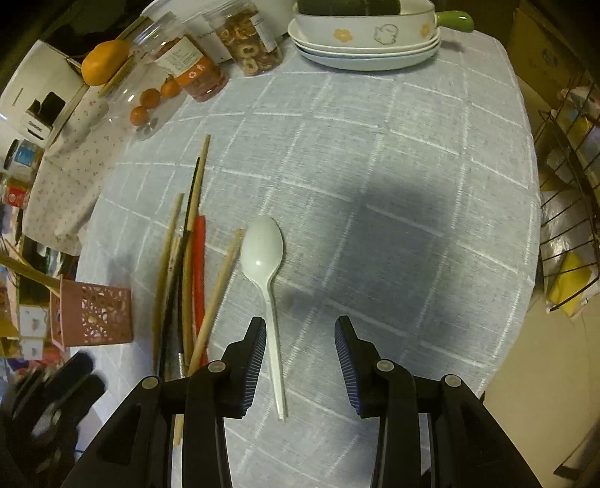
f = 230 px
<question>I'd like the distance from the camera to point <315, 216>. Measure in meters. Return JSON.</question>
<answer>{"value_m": 0.17}</answer>
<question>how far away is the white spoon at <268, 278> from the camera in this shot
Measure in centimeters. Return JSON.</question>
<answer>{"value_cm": 17}</answer>
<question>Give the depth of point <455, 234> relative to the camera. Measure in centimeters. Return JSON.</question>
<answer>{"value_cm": 13}</answer>
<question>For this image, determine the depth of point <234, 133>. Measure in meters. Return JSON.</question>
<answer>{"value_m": 0.20}</answer>
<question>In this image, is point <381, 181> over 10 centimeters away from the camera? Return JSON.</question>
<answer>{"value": true}</answer>
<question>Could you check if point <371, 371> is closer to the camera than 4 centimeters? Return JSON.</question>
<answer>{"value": false}</answer>
